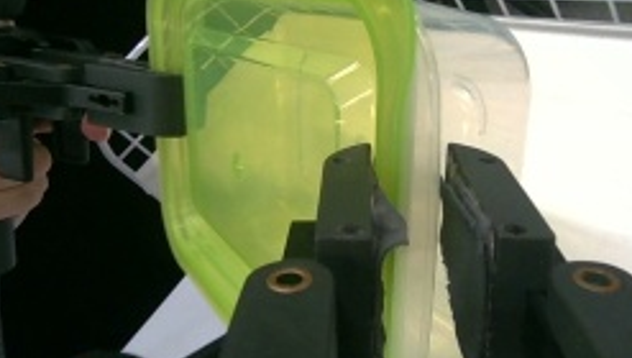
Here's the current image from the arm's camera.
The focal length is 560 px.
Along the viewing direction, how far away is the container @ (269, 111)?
18.3 cm

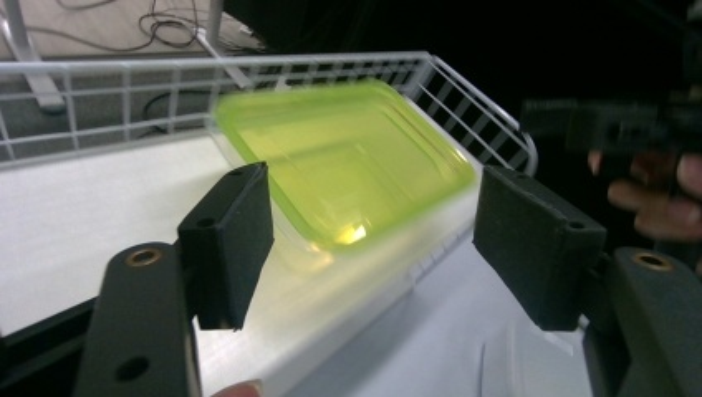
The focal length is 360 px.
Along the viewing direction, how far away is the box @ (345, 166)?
20.9 cm

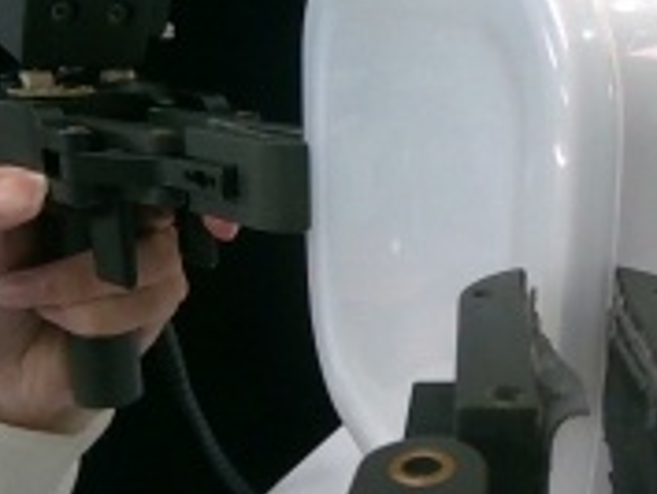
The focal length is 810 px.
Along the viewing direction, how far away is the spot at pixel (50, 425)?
33.9 cm

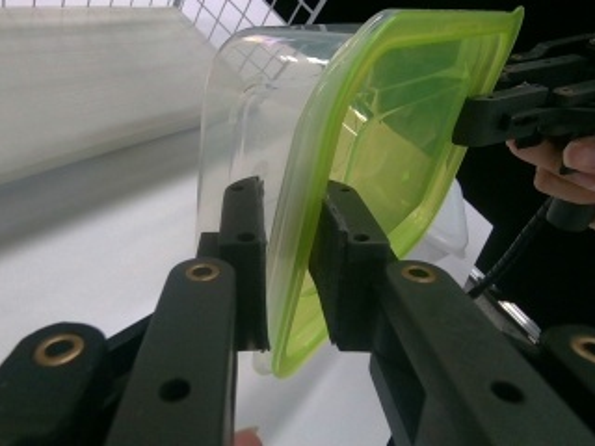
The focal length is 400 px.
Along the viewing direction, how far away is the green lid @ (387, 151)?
18.7 cm

